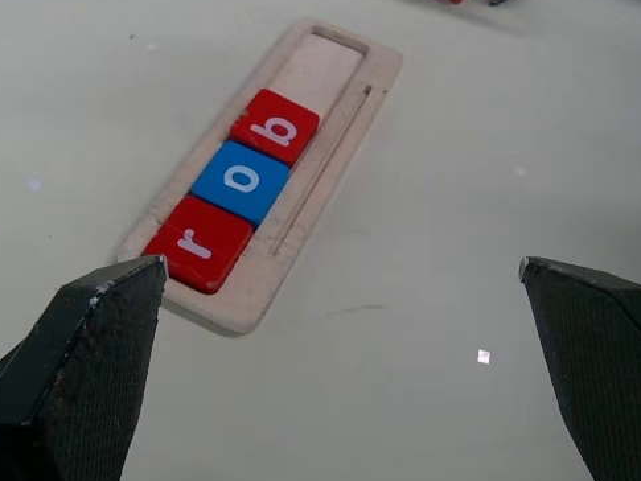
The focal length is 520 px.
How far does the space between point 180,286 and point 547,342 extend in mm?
127

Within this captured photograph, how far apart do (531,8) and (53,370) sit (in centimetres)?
32.0

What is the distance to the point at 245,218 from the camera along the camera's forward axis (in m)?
0.199

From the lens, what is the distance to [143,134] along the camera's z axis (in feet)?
0.706

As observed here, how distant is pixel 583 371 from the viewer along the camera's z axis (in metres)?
0.084

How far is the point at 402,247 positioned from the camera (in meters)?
0.210

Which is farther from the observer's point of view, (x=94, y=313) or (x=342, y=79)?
(x=342, y=79)

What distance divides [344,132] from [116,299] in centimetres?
17.0

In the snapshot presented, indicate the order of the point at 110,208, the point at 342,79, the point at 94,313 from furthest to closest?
1. the point at 342,79
2. the point at 110,208
3. the point at 94,313

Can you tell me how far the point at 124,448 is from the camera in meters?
0.079

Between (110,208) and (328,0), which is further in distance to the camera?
(328,0)

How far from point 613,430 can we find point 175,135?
0.623ft

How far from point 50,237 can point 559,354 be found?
6.67 inches

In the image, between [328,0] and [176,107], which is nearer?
[176,107]

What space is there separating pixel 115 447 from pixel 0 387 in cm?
2.2

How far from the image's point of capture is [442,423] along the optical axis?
0.575 feet

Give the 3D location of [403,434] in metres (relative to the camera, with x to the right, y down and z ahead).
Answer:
(0.027, 0.064, 0.172)

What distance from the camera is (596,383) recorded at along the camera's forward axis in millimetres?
80

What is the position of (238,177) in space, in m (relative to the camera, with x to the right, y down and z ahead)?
(-0.033, -0.025, 0.207)

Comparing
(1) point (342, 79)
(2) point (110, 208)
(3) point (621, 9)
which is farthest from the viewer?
(3) point (621, 9)

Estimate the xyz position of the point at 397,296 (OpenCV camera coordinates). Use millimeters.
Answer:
(29, 21, 199)

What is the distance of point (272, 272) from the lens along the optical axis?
194 mm

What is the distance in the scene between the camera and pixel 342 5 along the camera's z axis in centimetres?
27.5
